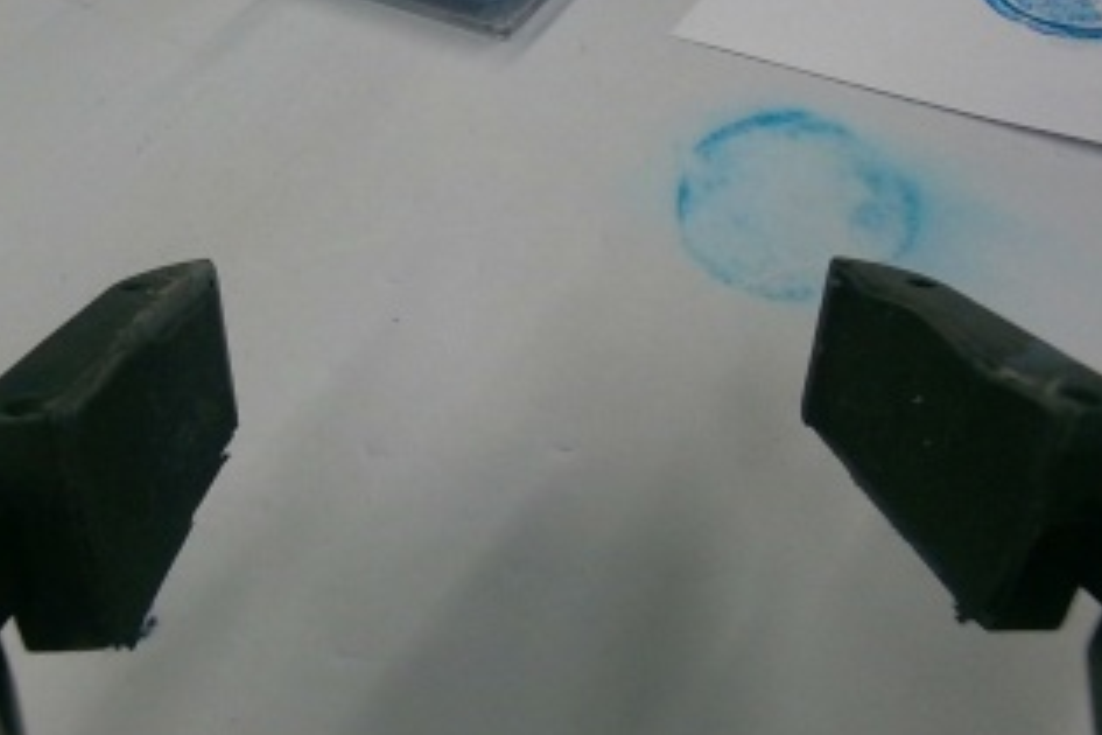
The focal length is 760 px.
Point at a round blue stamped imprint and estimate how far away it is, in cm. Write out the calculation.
Pixel: (795, 197)
Endpoints: (687, 251), (880, 158)
Apparent size = √((880 − 687)² + (251 − 158)²) = 214 px
Actual size ≈ 4.3 cm
Depth = focal length × actual size / apparent size = 760 × 4.3 / 214 = 15.3 cm
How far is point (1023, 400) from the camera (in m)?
0.067
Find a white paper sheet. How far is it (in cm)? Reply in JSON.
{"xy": [862, 8], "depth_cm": 17.4}
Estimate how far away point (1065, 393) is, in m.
0.066
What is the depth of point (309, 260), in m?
0.171
